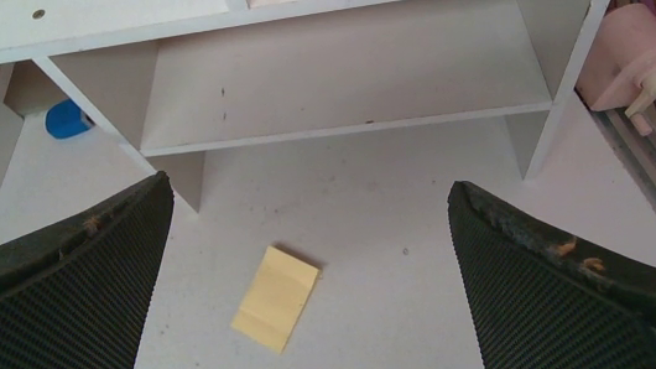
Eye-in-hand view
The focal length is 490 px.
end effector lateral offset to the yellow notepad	1.5 inches left.
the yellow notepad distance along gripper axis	2.6 inches.
